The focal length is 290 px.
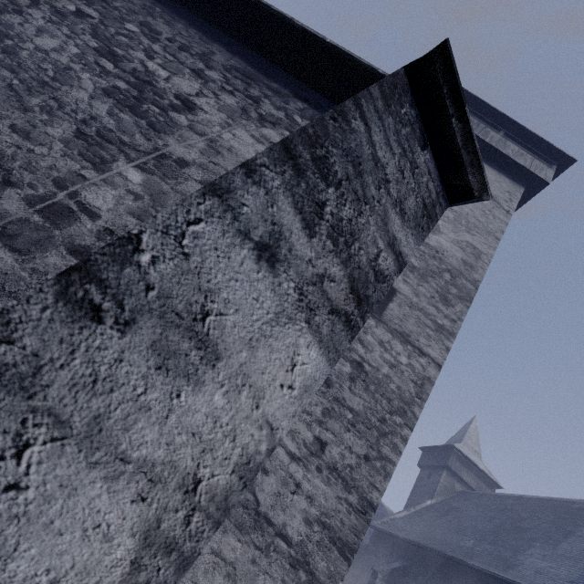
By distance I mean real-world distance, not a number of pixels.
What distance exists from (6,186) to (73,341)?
7.77ft

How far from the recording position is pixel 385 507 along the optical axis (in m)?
30.9

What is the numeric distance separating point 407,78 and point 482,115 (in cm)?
1100

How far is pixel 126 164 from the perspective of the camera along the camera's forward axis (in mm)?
2365

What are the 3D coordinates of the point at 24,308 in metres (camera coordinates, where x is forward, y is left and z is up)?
(0.44, 0.41, -0.03)

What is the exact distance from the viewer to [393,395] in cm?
445

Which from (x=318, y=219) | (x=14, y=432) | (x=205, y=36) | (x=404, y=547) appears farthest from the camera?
(x=404, y=547)

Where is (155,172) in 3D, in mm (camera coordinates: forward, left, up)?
(2396, 1120, 985)

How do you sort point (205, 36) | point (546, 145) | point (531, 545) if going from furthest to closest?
point (531, 545)
point (546, 145)
point (205, 36)

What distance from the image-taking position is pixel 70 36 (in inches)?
122

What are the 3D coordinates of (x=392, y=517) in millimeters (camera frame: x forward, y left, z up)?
(19938, -6885, -15420)

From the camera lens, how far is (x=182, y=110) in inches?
114

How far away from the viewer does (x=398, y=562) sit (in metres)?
15.6

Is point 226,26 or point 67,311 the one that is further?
point 226,26

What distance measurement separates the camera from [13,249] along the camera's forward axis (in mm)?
1806

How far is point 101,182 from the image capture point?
2.22 metres

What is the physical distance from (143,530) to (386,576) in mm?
20557

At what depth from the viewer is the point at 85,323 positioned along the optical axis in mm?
490

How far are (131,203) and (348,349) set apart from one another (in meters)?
3.61

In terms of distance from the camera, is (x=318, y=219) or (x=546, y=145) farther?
(x=546, y=145)

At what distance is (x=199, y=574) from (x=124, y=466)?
3.67 m

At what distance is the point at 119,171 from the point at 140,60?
179cm

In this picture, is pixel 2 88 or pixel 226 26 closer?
pixel 2 88
